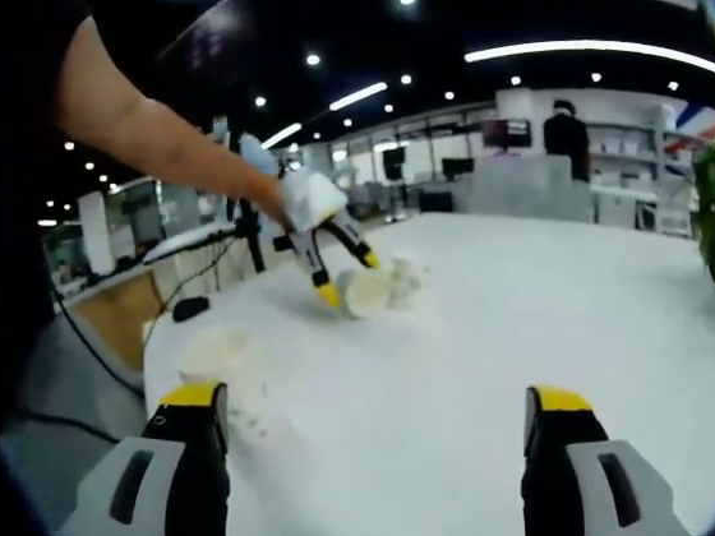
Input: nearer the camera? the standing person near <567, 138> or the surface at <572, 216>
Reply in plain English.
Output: Between the surface at <572, 216> and the standing person near <567, 138>, the nearer to the camera turns out to be the surface at <572, 216>.
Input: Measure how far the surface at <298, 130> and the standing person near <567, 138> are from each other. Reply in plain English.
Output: The distance separating the surface at <298, 130> and the standing person near <567, 138> is roughly 5.534 m.
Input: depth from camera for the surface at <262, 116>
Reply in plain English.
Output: In camera coordinates, the surface at <262, 116> has a depth of 4.592 m.
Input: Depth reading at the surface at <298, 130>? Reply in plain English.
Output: The distance between the lens and the surface at <298, 130> is 5.578 m.
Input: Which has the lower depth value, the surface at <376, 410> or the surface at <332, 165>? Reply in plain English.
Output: Looking at the surface at <376, 410> and the surface at <332, 165>, the camera sits closer to the surface at <376, 410>.
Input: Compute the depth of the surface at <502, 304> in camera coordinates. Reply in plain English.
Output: The distance from the camera to the surface at <502, 304> is 0.366 m.
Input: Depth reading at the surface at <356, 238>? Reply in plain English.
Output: Along the camera's viewing axis, the surface at <356, 238> is 0.417 m out.
